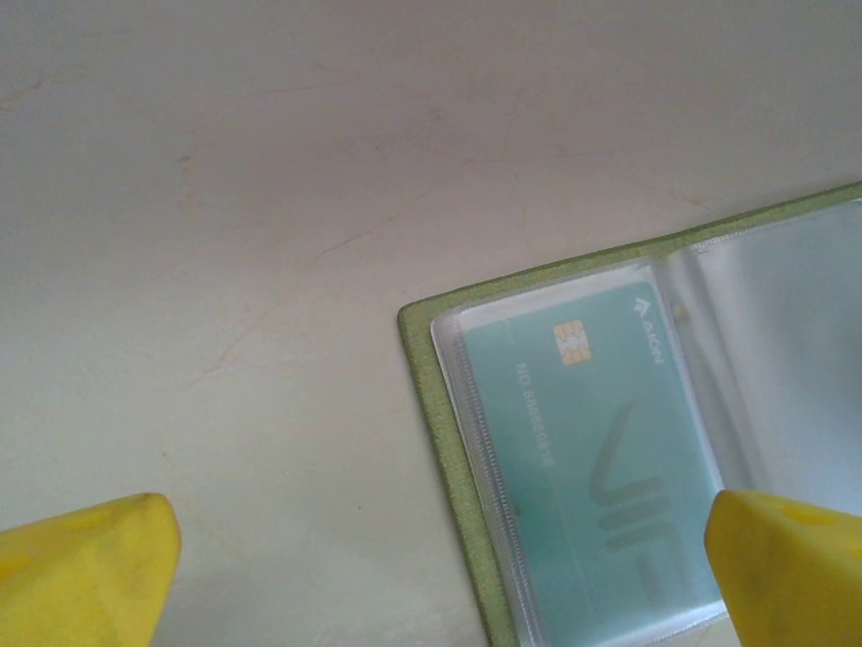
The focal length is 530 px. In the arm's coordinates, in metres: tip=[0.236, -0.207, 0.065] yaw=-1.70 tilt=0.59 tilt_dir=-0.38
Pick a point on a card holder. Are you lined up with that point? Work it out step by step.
Card holder: at (446, 432)
Where the gripper would land: (409, 474)
Error right in the image ≈ 0.010 m
Error up in the image ≈ 0.011 m
Image right, in the arm's axes = (cos(yaw), sin(yaw)) = (cos(-1.70), sin(-1.70)) = (-0.129, -0.992)
Image up, in the arm's axes = (-sin(yaw), cos(yaw)) = (0.992, -0.129)
Move = error right * image right + error up * image up = 0.010 * (-0.129, -0.992) + 0.011 * (0.992, -0.129) = (0.010, -0.011) m
Goal = tip + move = (0.236, -0.207) + (0.010, -0.011) = (0.246, -0.218) m
Length of the move = sqrt(0.010^2 + (-0.011)^2) = 0.015 m
Lined up (within 0.02 m)? 0.015 < 0.02, so yes
